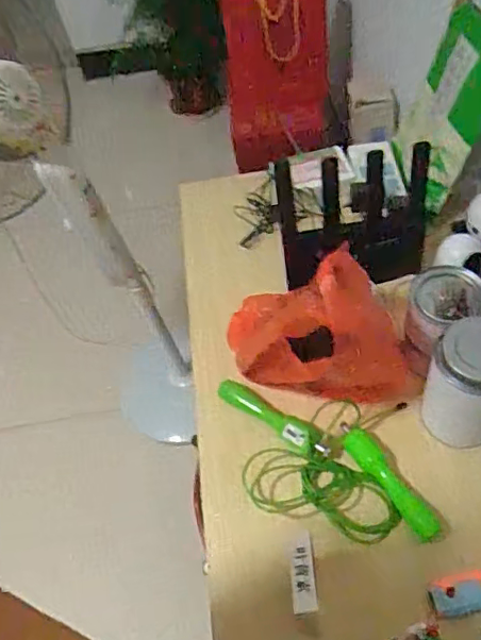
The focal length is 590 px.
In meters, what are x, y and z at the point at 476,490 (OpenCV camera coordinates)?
(0.308, 0.224, 0.743)

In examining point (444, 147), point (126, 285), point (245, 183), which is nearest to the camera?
point (444, 147)

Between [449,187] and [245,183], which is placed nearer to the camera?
[449,187]

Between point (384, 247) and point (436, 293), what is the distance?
9.50 inches

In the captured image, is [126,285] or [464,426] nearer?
[464,426]

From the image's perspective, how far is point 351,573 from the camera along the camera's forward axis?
760 mm

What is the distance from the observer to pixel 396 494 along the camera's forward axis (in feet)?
2.26

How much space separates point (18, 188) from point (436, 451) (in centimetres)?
86.5

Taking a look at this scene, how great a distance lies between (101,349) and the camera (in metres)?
1.62

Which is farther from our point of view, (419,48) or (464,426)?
(419,48)

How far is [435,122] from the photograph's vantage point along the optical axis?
92.3cm

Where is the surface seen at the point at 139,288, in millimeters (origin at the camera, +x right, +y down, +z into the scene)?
(-229, -71, 1398)

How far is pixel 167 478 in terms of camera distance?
1.66 meters

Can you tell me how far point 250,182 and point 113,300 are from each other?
1.665ft

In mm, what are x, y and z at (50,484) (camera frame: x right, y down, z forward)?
(-498, 437, 1604)

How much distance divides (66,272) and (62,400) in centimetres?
46.3

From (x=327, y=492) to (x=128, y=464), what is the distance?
3.457 feet

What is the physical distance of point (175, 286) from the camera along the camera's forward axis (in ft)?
4.61

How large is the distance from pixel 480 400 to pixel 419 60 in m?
0.89

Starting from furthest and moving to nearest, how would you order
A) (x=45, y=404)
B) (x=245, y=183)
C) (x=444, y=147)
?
(x=45, y=404) > (x=245, y=183) > (x=444, y=147)

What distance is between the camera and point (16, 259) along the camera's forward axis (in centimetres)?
127.9

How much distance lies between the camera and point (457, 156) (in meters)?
0.90

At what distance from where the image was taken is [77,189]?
3.758ft
